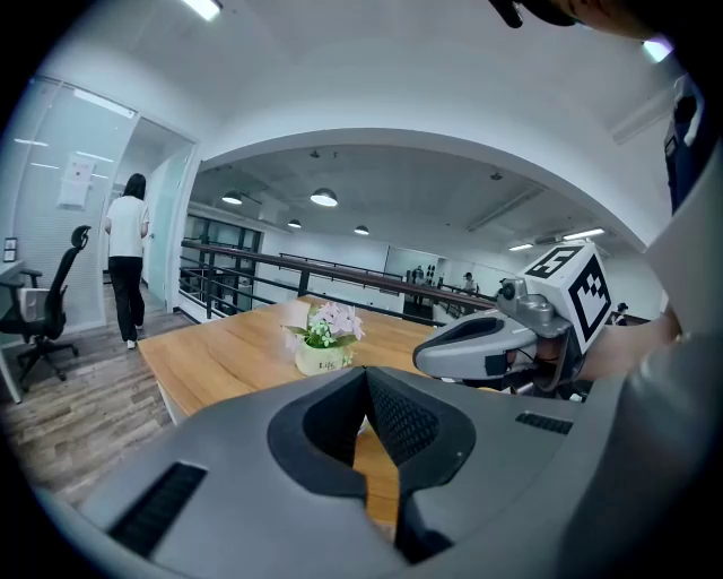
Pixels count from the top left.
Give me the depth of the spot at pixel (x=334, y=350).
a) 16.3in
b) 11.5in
a
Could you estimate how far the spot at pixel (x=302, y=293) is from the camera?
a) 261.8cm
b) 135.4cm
b
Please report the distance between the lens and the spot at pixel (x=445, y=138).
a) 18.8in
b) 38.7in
b
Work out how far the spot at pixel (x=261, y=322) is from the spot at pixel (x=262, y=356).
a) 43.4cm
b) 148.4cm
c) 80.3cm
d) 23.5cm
d
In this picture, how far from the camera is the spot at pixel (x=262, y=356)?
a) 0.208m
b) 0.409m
b
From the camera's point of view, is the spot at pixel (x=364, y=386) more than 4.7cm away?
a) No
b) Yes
b
